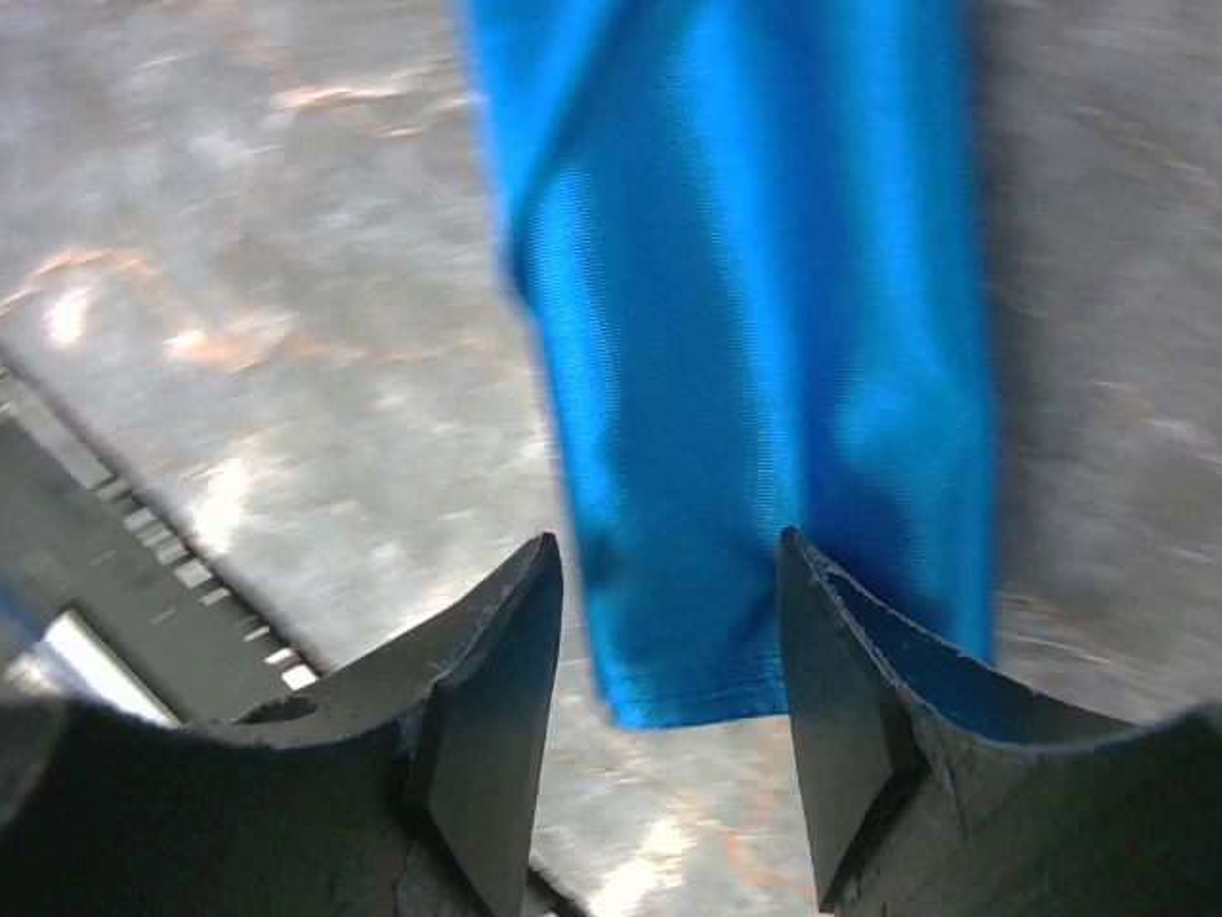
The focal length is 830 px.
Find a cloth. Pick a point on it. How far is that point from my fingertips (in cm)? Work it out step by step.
Where the fingertips would meet: at (668, 554), depth ≈ 15.0 cm
Cloth: at (734, 151), depth ≈ 14.0 cm
Forward = object depth − fingertip depth = 14.0 − 15.0 = -1.0 cm
Right of the fingertips ≈ 1.1 cm
Down from the fingertips ≈ -6.9 cm
Straight-line distance = √(forward² + right² + down²) = √((-1.0)² + 1.1² + (-6.9)²) = 7.1 cm
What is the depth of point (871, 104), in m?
0.13
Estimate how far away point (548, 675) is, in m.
0.13
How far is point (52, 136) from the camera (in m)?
0.20
